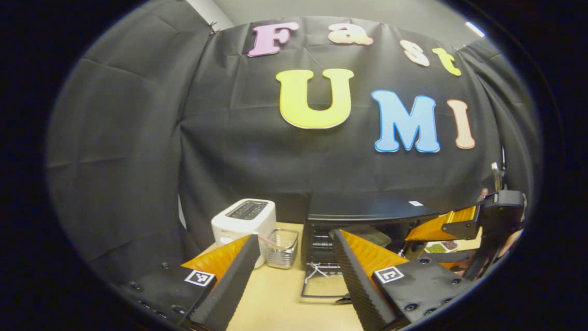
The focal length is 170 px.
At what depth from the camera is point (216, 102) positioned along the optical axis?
70.3 cm

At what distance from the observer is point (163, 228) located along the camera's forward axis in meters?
0.519

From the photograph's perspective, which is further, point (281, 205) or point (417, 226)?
point (281, 205)

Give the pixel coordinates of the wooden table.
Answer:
(275, 308)

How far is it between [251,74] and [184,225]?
3.205ft

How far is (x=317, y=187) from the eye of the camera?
68.6 centimetres

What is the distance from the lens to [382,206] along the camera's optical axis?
15.43 inches

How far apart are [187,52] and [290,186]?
3.564 ft

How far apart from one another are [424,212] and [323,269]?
307 mm

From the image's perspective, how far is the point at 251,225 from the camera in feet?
1.191

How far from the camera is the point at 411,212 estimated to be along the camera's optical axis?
1.062 feet

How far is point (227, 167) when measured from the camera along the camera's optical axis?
71.4 centimetres

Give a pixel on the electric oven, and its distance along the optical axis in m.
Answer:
[369,220], 0.321 m

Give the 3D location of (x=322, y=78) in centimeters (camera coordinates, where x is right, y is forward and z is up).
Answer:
(13.7, 67.0, 45.9)

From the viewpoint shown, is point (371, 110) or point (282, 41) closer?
point (371, 110)

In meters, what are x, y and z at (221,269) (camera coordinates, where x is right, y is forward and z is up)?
(-0.045, 0.080, -0.076)

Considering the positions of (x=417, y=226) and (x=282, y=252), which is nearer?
(x=417, y=226)

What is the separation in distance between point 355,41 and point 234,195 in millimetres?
1161

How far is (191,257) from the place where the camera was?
25.37 inches

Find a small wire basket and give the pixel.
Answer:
(282, 249)
